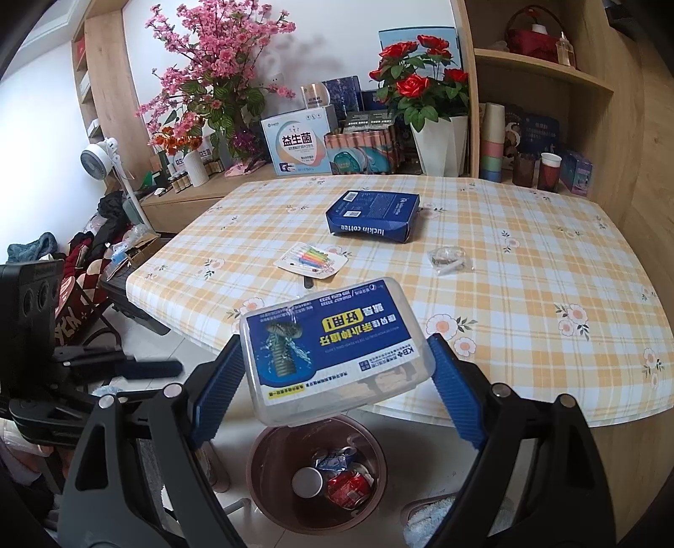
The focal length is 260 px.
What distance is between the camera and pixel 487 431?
57 mm

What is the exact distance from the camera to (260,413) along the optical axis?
8.6 cm

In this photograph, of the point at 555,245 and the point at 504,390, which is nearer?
the point at 504,390

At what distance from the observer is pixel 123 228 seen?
138.0 centimetres

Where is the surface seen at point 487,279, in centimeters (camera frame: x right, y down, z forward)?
(21.6, 1.3, 33.1)

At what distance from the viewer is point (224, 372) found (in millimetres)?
87

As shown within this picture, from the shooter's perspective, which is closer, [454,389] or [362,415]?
[454,389]

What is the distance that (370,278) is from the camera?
0.378 metres

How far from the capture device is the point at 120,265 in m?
1.041

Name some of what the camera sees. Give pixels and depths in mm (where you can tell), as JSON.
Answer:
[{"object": "bin", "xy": [316, 472], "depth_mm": 483}, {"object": "clear plastic box", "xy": [333, 350]}]

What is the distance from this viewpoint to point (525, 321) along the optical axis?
262mm

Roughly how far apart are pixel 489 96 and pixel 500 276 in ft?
2.492

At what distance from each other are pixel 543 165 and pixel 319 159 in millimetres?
722

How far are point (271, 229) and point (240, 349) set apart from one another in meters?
0.477

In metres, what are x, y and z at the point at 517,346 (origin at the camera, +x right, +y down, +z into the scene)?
(0.211, 0.089, 0.241)

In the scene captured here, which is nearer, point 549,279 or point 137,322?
point 549,279

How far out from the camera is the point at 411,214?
41.7cm

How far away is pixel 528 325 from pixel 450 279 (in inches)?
5.23
